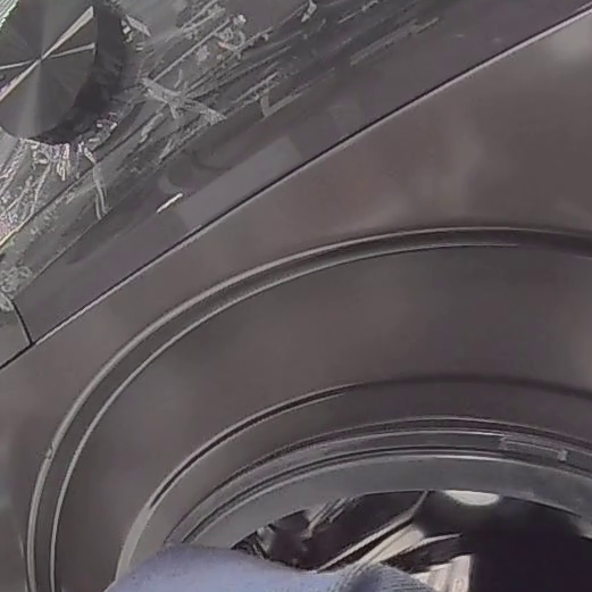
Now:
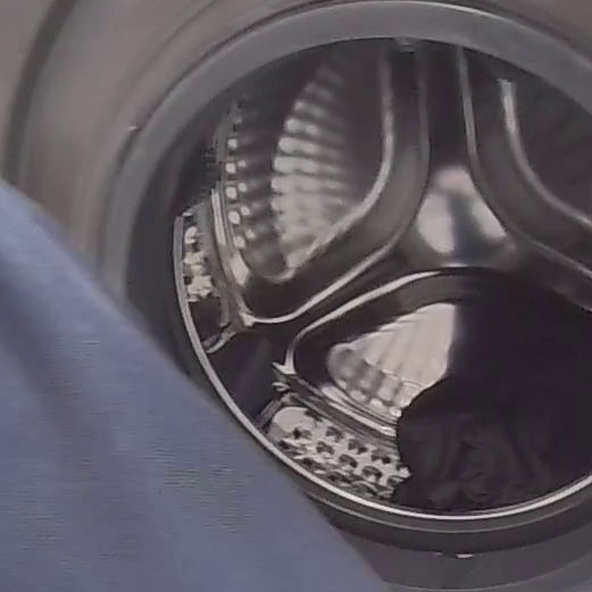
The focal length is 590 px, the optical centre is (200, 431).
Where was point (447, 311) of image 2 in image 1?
[474, 559]
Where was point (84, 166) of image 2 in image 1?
[120, 558]
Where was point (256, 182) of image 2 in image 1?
hidden
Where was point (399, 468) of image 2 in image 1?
out of view
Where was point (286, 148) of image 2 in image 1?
hidden
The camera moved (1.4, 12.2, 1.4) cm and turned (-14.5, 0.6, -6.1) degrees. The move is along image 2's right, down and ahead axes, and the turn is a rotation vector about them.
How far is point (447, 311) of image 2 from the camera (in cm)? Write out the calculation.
Same point in image 1: (474, 559)
Lens distortion: too large to triangulate
Depth by eye ≈ 51.4 cm
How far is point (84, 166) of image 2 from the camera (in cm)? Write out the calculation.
Same point in image 1: (120, 558)
Lens distortion: too large to triangulate
Depth by eye ≈ 28.9 cm
